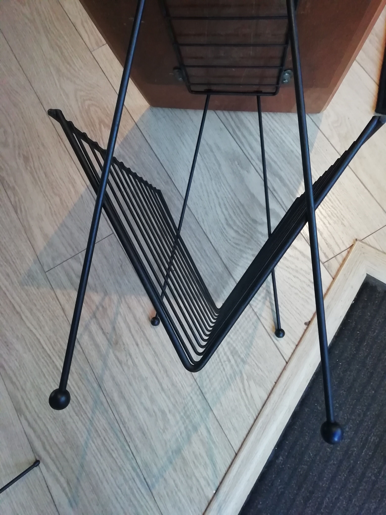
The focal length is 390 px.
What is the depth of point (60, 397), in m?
0.38
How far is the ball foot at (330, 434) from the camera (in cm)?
36.8
